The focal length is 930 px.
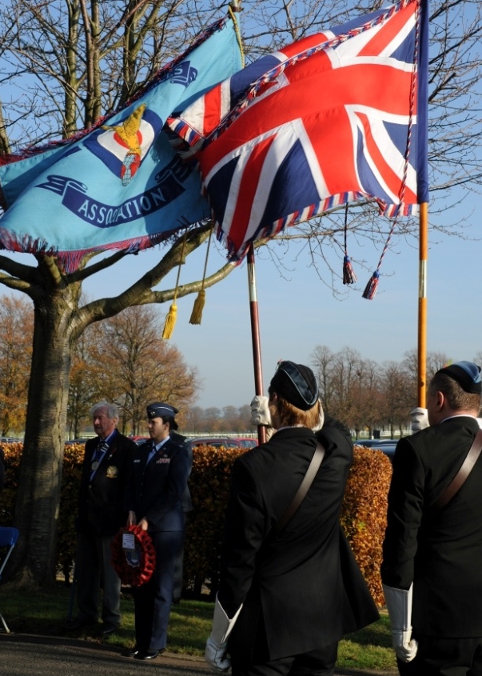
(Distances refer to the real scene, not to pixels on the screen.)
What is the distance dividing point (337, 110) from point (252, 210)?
3.65ft

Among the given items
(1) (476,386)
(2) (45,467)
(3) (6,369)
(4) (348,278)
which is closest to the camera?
(1) (476,386)

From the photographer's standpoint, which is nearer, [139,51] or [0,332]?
[139,51]

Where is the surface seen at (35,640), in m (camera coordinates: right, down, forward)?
(-1.76, 2.59, 8.00)

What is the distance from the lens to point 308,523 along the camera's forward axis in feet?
12.8

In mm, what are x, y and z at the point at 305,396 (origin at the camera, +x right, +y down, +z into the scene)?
(279, 251, 3999)

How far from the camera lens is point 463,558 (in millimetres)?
3920

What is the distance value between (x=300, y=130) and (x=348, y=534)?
445 centimetres

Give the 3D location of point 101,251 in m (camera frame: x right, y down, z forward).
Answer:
(-1.12, -0.69, 7.42)

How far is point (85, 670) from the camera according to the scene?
278 inches

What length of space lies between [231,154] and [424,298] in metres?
2.07

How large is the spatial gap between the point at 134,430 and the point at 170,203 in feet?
182

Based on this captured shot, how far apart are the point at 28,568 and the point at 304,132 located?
5.53 metres

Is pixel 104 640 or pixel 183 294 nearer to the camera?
pixel 104 640

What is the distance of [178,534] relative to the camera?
25.7 ft

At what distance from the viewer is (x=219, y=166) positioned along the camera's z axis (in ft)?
23.3

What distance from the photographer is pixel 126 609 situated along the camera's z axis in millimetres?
9195

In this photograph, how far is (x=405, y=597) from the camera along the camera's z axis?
12.7ft

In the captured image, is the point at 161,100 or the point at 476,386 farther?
the point at 161,100

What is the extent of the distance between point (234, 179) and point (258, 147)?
1.02 feet

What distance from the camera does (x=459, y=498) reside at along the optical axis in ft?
12.8

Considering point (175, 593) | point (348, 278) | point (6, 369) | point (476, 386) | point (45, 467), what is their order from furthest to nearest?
point (6, 369) > point (45, 467) > point (175, 593) > point (348, 278) > point (476, 386)

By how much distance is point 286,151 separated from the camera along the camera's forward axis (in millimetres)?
6951
